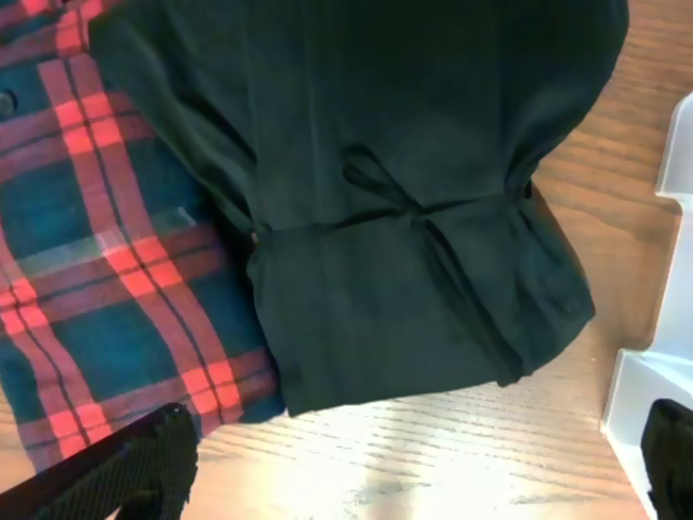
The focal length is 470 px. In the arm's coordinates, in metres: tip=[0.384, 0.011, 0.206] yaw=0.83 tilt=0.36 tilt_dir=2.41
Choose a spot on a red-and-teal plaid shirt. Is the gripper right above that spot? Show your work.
Red-and-teal plaid shirt: pixel (74, 260)
Where the gripper would land: (409, 291)
Offset right in the image ≈ -0.180 m
Offset up in the image ≈ 0.018 m
Image right, in the arm's axes = (cos(yaw), sin(yaw)) = (cos(0.83), sin(0.83)) = (0.675, 0.738)
Image up, in the arm's axes = (-sin(yaw), cos(yaw)) = (-0.738, 0.675)
Move = offset right * image right + offset up * image up = -0.180 * (0.675, 0.738) + 0.018 * (-0.738, 0.675) = (-0.135, -0.121) m
Goal = tip + move = (0.384, 0.011) + (-0.135, -0.121) = (0.249, -0.110) m
Distance to move = sqrt((-0.135)^2 + (-0.121)^2) = 0.181 m
Lined up (within 0.02 m)? 0.181 >= 0.02, so no
